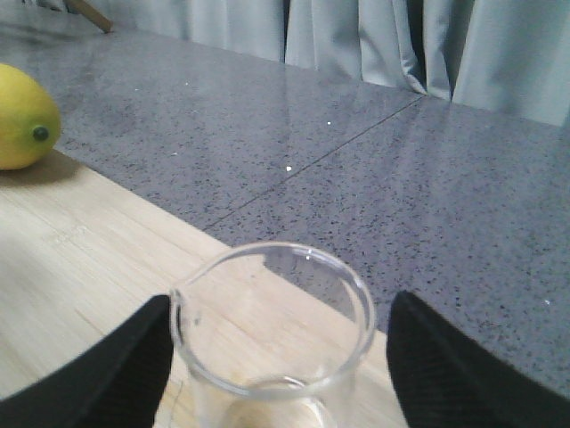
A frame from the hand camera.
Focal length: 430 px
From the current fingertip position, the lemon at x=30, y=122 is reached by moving 145 mm to the left, 27 mm up and 155 mm forward.
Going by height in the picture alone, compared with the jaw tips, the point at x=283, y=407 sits lower.
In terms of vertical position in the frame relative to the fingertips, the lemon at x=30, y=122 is further up.
